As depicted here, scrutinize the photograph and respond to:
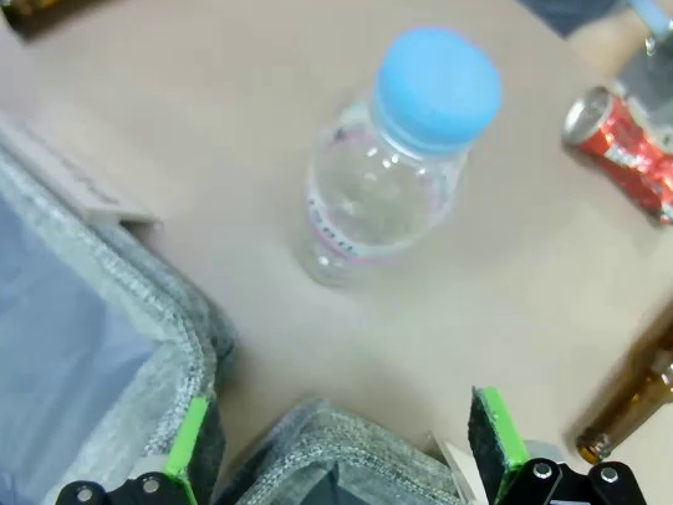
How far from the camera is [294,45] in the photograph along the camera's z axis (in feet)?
0.948

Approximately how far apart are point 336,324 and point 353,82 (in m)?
0.159

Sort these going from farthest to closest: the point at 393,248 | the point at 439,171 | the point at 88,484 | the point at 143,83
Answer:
the point at 143,83 > the point at 393,248 > the point at 439,171 > the point at 88,484

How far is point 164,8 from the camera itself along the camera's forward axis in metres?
0.282

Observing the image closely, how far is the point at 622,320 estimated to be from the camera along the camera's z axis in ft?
0.945

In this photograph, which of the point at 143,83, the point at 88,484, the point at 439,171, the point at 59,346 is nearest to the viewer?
the point at 88,484

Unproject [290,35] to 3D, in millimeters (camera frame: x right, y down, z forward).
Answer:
(-32, -152, 290)

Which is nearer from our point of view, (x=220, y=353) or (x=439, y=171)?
(x=439, y=171)

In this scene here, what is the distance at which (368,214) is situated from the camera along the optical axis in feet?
0.494

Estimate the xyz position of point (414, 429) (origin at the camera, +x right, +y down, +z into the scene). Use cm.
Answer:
(4.7, 10.5, 25.1)

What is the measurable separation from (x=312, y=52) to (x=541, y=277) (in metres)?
0.218

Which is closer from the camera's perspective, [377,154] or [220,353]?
[377,154]

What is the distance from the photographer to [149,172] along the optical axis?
0.842 feet

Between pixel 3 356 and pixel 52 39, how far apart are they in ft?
0.750

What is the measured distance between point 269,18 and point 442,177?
227 millimetres

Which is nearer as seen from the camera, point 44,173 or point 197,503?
point 197,503

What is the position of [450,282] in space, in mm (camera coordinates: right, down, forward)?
(71, 18, 272)

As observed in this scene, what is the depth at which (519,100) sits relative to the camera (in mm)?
310

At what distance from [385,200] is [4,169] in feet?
0.480

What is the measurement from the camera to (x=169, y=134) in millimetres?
263

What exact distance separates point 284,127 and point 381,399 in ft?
0.578

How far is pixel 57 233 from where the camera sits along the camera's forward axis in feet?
0.480

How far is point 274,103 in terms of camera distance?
10.94 inches
